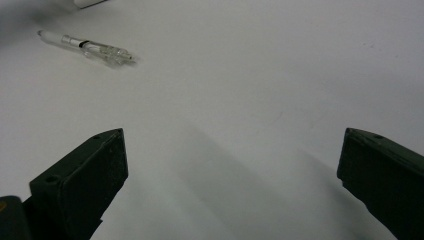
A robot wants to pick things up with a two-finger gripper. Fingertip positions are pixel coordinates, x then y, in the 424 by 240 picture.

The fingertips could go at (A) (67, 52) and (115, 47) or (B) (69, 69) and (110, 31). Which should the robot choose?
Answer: B

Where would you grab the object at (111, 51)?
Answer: [[76, 61], [100, 38]]

